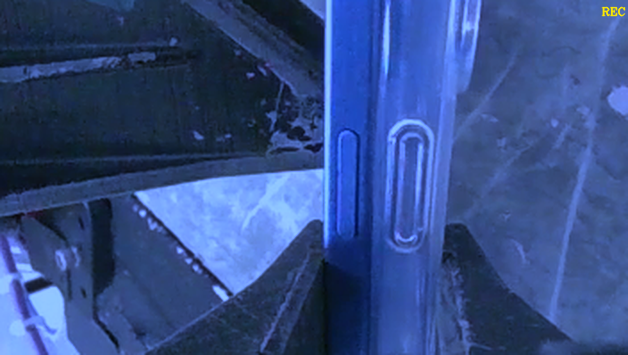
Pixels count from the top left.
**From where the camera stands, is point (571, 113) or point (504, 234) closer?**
Point (571, 113)

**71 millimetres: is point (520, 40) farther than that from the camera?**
Yes

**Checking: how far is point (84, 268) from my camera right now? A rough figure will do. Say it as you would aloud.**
Three hundred eighty-nine millimetres

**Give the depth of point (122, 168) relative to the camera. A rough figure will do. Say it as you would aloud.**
One hundred forty-eight millimetres

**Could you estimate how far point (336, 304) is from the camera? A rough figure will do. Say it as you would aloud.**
One hundred twenty millimetres

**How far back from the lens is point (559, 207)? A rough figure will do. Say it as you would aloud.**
One hundred sixty-four millimetres

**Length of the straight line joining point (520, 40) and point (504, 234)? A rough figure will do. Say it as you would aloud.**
Forty-six millimetres

